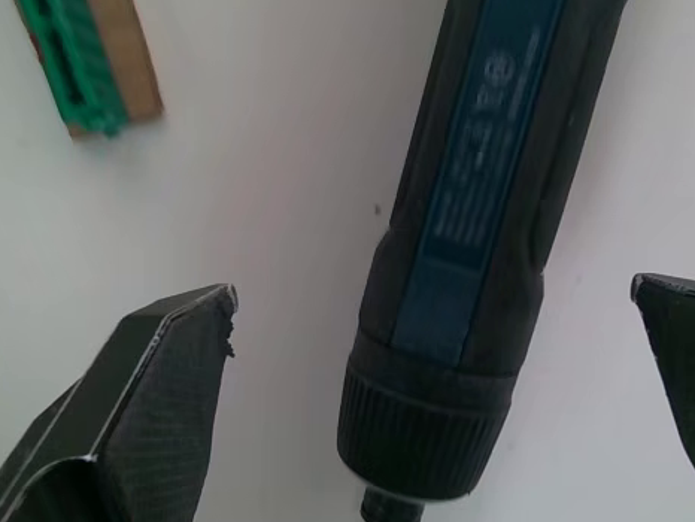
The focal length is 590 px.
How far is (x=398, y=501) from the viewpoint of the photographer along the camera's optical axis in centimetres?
12.5

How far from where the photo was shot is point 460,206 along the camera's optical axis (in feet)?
0.365

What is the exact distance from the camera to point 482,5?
10.7 centimetres

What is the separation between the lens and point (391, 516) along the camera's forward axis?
0.127 meters

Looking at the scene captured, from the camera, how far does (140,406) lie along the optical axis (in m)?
0.069

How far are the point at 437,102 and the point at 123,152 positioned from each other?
9.7 centimetres

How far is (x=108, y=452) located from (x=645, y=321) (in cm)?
8.9

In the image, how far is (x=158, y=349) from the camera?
75 mm

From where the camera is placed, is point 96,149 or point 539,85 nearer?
point 539,85

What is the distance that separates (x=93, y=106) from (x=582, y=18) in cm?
11.4

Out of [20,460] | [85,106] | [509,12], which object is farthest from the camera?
[85,106]

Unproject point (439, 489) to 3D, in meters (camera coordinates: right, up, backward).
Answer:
(0.019, -0.048, -0.120)

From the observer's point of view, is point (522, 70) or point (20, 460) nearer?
point (20, 460)

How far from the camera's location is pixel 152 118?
0.533 ft

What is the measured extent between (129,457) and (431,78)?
0.287 ft

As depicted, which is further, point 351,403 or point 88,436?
point 351,403

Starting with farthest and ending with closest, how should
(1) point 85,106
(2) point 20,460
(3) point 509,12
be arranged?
1. (1) point 85,106
2. (3) point 509,12
3. (2) point 20,460

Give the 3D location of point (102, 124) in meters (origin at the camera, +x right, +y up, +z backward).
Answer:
(-0.061, 0.034, -0.151)

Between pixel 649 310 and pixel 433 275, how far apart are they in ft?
0.132

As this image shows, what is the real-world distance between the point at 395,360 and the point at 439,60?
2.38 inches

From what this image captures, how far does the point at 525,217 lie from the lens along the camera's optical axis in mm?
111

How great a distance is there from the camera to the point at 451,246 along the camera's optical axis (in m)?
0.112

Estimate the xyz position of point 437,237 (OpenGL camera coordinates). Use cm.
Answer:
(1.8, 0.4, -11.3)
